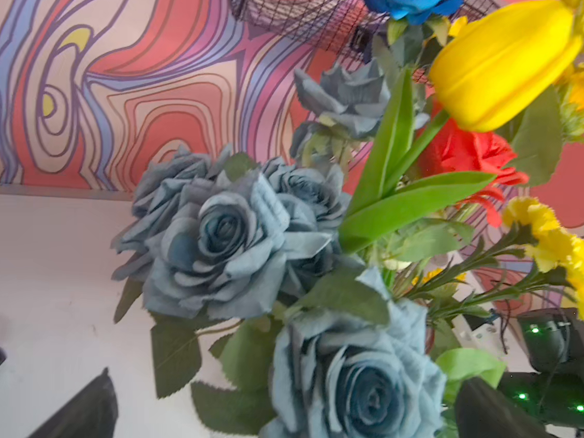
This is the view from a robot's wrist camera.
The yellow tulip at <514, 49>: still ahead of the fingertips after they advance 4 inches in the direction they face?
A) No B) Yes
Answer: A
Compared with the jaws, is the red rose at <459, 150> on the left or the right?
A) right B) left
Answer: A
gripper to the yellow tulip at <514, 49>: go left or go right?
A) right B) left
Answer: A
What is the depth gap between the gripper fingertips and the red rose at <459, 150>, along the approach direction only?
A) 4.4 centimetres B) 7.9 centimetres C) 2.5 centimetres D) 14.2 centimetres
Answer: D
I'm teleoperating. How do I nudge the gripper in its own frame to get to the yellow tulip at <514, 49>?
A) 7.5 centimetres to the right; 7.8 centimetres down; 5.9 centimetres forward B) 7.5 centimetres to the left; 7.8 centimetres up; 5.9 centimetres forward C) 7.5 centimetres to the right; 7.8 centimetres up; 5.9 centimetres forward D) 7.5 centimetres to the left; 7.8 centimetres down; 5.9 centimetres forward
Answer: C
